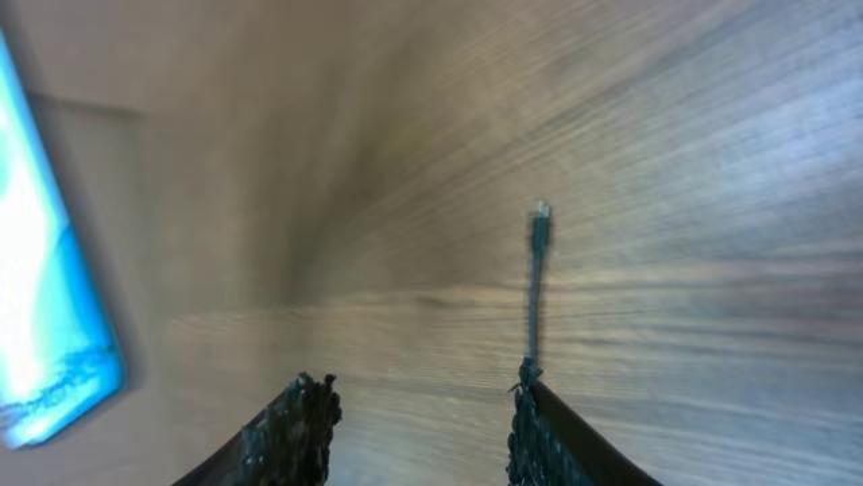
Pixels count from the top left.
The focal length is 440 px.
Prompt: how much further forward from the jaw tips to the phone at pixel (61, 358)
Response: approx. 41 millimeters

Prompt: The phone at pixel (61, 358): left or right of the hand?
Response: left

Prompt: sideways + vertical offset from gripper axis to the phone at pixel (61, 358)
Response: left by 121 millimeters, down by 23 millimeters

